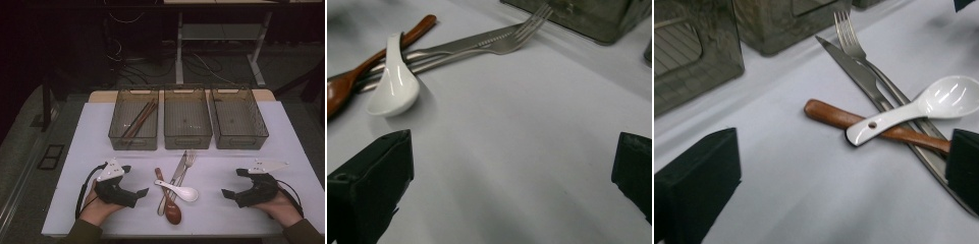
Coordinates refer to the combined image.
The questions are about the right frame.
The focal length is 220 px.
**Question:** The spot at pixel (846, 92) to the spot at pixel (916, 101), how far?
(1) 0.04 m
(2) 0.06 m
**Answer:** 2

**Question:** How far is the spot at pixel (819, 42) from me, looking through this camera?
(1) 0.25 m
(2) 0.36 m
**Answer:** 1

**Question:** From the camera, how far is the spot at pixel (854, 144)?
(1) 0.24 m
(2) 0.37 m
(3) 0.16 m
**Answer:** 3

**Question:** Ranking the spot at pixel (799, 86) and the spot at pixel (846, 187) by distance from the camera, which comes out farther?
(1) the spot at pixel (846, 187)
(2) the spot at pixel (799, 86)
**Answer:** 2

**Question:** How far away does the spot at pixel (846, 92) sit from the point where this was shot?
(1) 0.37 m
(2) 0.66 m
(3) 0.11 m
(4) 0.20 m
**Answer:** 4

